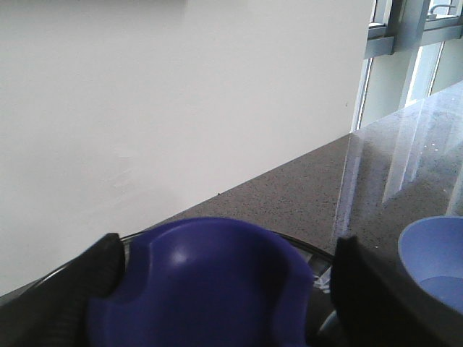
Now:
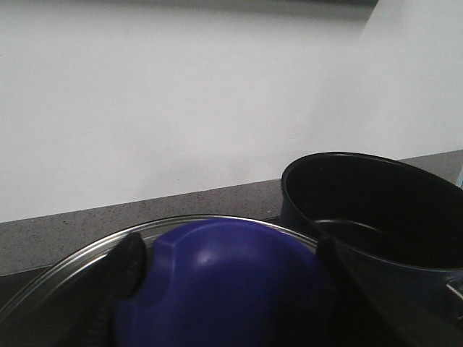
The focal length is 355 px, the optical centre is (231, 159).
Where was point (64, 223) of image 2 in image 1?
out of view
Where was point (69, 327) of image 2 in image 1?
on the gripper
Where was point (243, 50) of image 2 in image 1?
out of view
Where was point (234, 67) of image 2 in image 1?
out of view
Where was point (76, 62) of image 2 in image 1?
out of view
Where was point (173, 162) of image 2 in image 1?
out of view
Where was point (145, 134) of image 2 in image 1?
out of view
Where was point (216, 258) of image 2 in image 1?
moved
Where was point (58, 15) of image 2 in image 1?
out of view
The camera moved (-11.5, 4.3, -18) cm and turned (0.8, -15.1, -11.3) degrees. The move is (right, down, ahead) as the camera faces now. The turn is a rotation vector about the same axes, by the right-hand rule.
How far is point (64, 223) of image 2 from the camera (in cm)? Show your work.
Same point in image 1: out of view, so can't triangulate
Depth by eye ≈ 45.1 cm
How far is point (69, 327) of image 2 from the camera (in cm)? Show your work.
Same point in image 1: it moves with the camera, so can't triangulate
Depth by eye ≈ 6.2 cm
